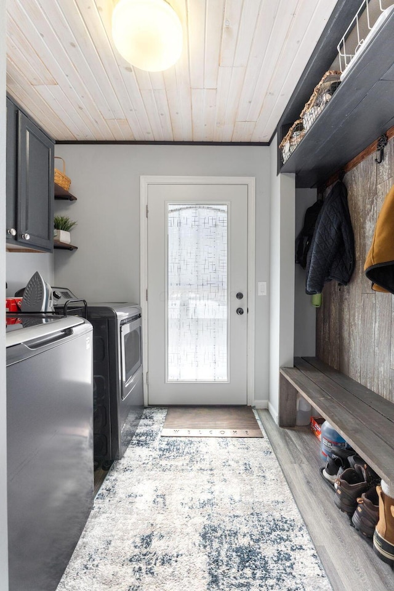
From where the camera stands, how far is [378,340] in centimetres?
179

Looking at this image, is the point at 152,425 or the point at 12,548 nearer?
the point at 12,548

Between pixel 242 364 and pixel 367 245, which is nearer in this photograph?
pixel 367 245

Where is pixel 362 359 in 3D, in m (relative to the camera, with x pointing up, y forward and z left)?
(-0.40, 1.96, -1.02)

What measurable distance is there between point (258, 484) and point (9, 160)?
2012 millimetres

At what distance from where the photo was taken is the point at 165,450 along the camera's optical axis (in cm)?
206

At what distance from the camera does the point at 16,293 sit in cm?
210

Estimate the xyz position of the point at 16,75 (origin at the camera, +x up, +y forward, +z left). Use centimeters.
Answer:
(129, 185, 106)

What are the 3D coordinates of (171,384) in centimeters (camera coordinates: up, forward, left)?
(-78, 278, 22)

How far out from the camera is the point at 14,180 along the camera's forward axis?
57.2 inches

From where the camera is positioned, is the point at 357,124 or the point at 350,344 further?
the point at 350,344

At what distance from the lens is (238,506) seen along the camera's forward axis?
154 cm

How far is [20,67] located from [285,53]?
147 cm

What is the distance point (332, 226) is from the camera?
2.08 metres

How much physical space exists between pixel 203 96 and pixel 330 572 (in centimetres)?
252

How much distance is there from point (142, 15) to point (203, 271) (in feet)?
5.67

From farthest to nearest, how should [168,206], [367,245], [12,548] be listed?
[168,206] → [367,245] → [12,548]

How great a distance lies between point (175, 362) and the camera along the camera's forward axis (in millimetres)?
2777

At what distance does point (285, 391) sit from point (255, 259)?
3.61 feet

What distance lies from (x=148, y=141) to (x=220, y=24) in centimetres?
133

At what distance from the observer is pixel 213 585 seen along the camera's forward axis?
1.14 m

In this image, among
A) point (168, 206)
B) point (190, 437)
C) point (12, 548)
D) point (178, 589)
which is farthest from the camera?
point (168, 206)

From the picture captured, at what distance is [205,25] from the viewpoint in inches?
58.3
